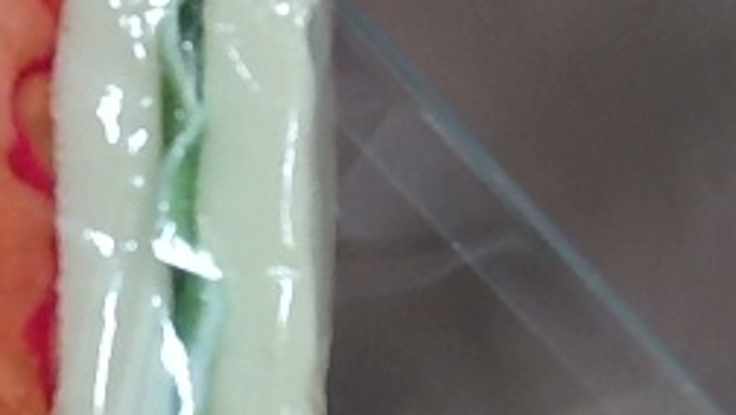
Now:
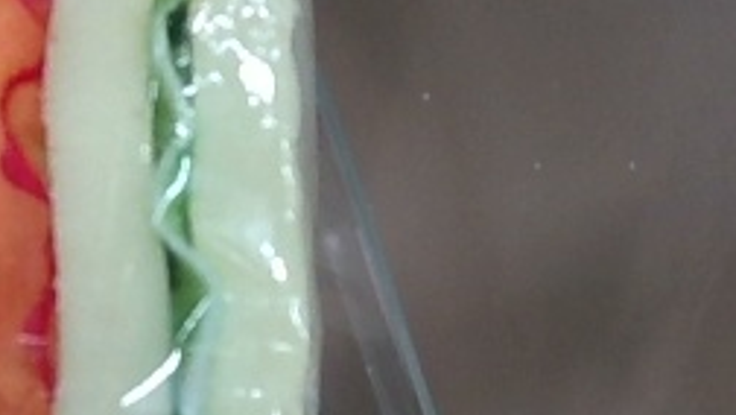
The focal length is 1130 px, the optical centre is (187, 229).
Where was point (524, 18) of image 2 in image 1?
out of view
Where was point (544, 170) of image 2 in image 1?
out of view
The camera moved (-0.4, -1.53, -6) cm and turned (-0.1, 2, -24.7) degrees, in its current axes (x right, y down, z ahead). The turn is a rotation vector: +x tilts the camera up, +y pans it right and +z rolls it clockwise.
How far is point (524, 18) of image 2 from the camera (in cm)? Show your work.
In image 1: out of view, so can't triangulate
Depth by eye ≈ 37.6 cm
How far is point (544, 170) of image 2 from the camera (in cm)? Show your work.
In image 1: out of view, so can't triangulate
Depth by eye ≈ 39.3 cm
